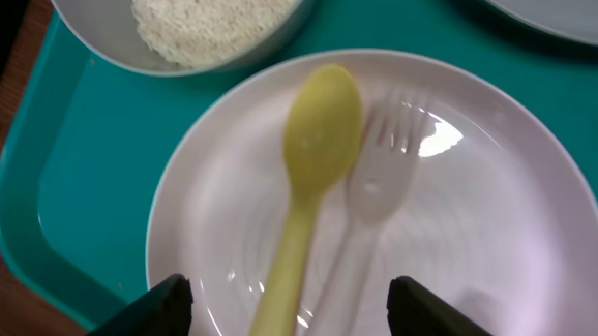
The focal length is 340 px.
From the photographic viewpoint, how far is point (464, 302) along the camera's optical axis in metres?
0.147

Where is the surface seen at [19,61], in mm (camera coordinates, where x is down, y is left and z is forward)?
(-62, 164, 190)

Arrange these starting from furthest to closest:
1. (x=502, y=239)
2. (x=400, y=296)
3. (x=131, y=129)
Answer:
1. (x=131, y=129)
2. (x=502, y=239)
3. (x=400, y=296)

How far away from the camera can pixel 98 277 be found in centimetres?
18.4

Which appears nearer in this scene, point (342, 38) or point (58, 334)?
point (342, 38)

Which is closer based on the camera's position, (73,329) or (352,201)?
(352,201)

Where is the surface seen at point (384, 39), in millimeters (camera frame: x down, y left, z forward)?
(-57, -38, 151)

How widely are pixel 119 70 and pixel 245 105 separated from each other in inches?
3.23

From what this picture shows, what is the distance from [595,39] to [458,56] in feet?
0.148

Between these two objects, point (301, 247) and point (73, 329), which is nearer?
point (301, 247)

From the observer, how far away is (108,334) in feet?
0.196

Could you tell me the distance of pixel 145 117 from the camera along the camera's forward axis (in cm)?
17.4

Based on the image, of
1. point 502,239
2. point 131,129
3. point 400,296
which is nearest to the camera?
point 400,296

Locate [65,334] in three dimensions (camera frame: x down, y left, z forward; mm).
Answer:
(99, 139, 193)

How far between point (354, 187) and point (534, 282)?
0.272 ft

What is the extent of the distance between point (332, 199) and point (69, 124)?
0.150 metres

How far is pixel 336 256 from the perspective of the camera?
0.512 ft

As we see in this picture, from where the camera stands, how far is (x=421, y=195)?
148 millimetres

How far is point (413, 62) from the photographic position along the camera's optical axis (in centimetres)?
13.2

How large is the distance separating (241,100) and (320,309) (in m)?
0.103

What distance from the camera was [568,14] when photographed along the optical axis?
133 millimetres

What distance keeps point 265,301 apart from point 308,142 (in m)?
0.080

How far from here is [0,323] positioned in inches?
7.93
